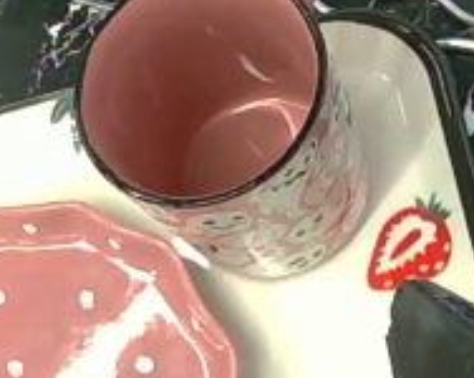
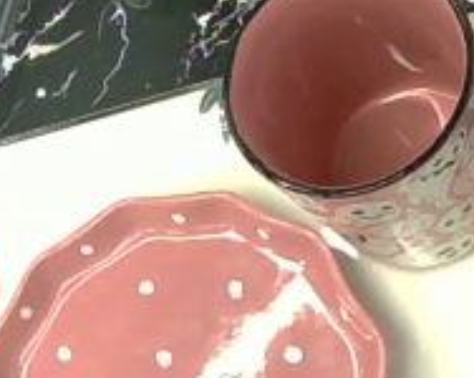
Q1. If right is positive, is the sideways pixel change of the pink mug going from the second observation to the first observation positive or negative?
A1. Negative

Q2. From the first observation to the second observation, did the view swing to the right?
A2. No

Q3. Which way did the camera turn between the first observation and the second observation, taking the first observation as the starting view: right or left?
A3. Left

